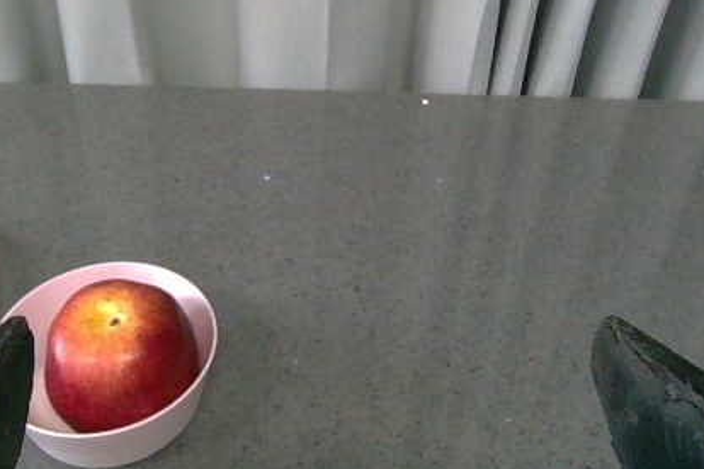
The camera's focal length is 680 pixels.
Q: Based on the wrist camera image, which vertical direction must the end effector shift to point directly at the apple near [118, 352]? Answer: Down.
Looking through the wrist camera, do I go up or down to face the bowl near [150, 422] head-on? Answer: Down.
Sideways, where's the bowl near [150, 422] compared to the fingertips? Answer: Left 2.4 inches.
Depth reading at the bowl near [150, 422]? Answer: 13.1 inches.
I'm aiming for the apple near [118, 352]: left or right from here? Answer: Left.
